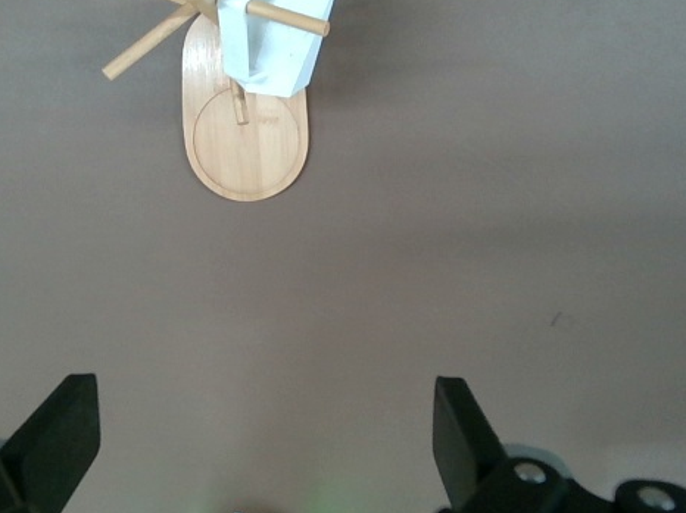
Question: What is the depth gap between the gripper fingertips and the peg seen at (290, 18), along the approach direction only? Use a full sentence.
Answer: The along-axis distance from the fingertips to the peg seen at (290, 18) works out to 0.200 m.

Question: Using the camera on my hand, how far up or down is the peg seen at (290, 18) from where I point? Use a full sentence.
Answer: From the hand camera's perspective, the peg seen at (290, 18) is offset from the gripper centerline by 0.155 m up.

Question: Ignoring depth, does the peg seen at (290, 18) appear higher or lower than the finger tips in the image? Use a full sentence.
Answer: In the image, the peg seen at (290, 18) appears higher than the finger tips.

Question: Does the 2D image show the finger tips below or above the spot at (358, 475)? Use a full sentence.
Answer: In the 2D image, the finger tips are above the spot at (358, 475).

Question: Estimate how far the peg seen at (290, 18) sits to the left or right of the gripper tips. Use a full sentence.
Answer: For the fingers to line up with the peg seen at (290, 18), the hand should shift 0.003 m to the right.

